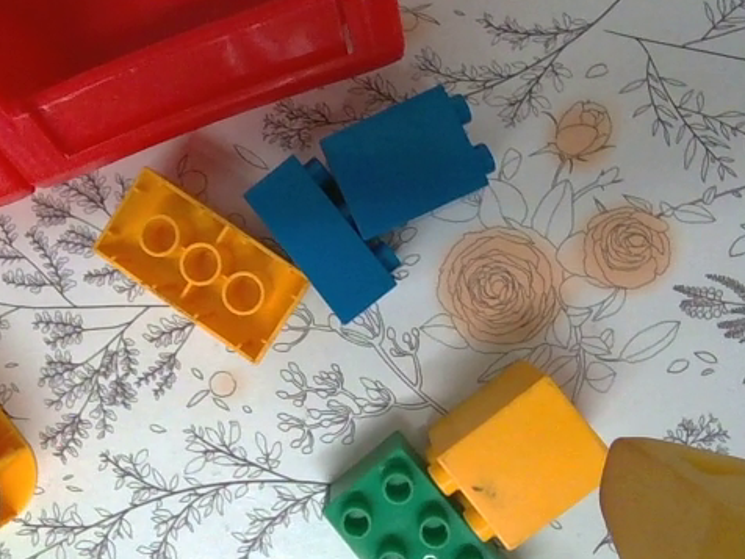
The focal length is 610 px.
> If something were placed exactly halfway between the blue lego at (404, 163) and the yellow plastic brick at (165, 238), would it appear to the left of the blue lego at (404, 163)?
yes
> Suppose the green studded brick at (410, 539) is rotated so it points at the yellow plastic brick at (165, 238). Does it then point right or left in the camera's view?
left
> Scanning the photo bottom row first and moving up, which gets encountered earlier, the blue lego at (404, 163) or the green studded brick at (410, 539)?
the green studded brick
